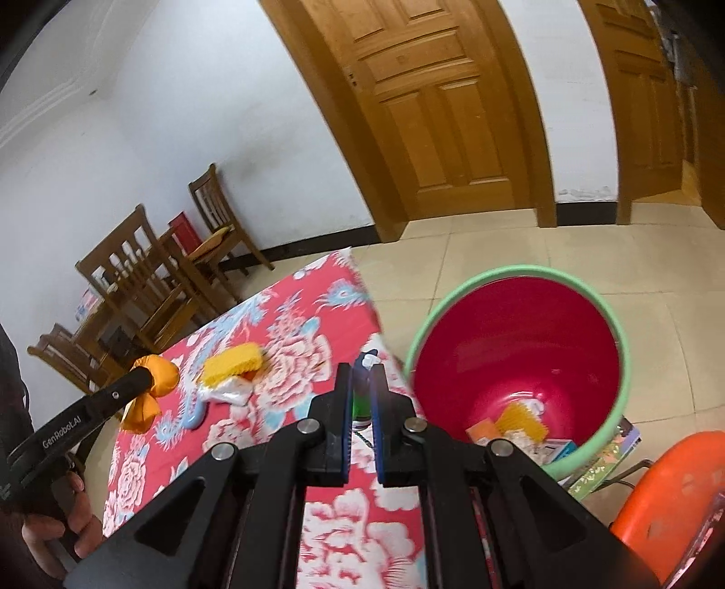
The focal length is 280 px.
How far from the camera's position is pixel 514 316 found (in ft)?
1.06

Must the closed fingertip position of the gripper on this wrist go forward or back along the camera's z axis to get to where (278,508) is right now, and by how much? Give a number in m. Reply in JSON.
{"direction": "back", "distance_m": 0.084}

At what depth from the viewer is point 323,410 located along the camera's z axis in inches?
3.46

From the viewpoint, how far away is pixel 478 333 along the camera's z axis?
347 mm

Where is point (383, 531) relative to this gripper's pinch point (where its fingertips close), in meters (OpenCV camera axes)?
(0.016, 0.128, 0.018)

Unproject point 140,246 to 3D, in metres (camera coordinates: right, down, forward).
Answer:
(-0.972, -0.237, 0.935)

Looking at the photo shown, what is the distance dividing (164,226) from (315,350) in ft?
9.94

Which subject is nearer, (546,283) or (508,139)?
(546,283)

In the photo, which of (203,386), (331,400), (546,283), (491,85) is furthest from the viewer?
(491,85)

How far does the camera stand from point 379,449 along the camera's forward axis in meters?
0.07

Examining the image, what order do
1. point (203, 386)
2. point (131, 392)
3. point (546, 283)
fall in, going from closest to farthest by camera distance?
1. point (131, 392)
2. point (546, 283)
3. point (203, 386)

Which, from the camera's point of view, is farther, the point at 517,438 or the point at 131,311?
the point at 131,311

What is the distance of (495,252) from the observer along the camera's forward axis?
3.769 feet

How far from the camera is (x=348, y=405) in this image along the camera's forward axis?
0.298 ft

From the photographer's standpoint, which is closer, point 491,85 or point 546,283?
point 546,283

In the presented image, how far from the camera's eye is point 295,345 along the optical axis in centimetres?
34.7

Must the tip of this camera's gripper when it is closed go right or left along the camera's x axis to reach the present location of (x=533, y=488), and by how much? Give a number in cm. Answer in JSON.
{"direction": "right", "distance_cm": 4.3}

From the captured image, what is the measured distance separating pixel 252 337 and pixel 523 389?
1.460 ft

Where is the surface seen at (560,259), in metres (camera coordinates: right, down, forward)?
(0.839, -0.171, 0.936)

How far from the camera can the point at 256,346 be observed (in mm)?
336

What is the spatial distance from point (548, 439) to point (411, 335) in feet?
2.41

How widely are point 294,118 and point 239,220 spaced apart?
0.99 m

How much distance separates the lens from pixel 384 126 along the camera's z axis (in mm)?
1288

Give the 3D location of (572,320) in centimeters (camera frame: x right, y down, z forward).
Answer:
(25.6, 2.4, 26.3)

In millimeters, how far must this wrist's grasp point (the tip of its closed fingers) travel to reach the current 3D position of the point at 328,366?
173

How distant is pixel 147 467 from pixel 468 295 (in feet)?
1.72

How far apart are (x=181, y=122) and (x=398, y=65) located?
1559 millimetres
